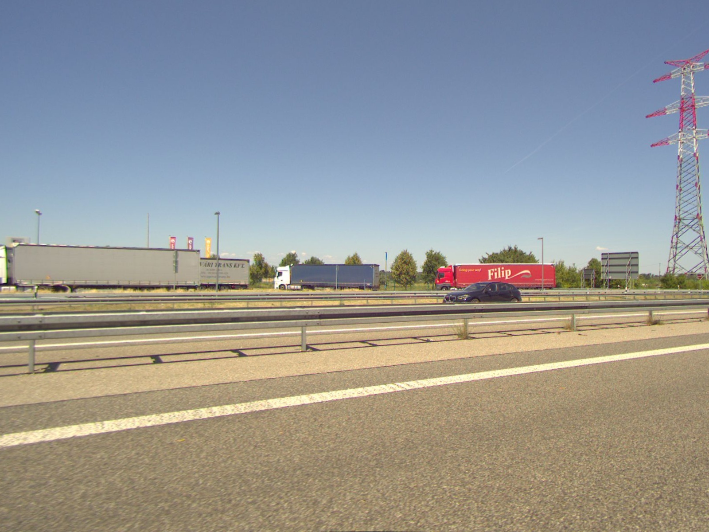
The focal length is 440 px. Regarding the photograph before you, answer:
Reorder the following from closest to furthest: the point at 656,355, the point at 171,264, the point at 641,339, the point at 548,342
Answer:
the point at 656,355 < the point at 548,342 < the point at 641,339 < the point at 171,264

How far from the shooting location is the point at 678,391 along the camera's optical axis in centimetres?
543

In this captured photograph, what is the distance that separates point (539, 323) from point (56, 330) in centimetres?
1149

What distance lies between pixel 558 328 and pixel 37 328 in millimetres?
11169

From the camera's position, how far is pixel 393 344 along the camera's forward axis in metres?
8.43

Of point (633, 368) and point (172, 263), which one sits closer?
point (633, 368)

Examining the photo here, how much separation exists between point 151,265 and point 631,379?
129ft

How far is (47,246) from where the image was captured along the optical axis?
36.3 meters

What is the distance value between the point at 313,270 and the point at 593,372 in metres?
61.4

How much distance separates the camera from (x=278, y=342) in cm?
863

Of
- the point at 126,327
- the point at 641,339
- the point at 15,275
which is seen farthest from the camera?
the point at 15,275

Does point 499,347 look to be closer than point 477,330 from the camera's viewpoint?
Yes

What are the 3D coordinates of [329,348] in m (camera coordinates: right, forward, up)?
(-0.44, 7.88, -1.43)

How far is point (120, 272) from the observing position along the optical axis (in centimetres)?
3812

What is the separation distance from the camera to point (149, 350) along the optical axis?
7662mm

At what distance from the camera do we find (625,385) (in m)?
5.71

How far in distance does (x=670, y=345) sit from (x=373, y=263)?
182 feet

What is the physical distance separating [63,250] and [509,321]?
122 ft

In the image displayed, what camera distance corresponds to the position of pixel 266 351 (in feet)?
25.0

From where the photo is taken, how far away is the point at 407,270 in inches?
2882

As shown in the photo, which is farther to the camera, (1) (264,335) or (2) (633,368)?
(1) (264,335)

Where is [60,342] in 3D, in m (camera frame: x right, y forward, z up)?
(-5.61, 8.58, -1.39)

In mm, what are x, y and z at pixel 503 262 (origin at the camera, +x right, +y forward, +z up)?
(21097, 60668, 504)
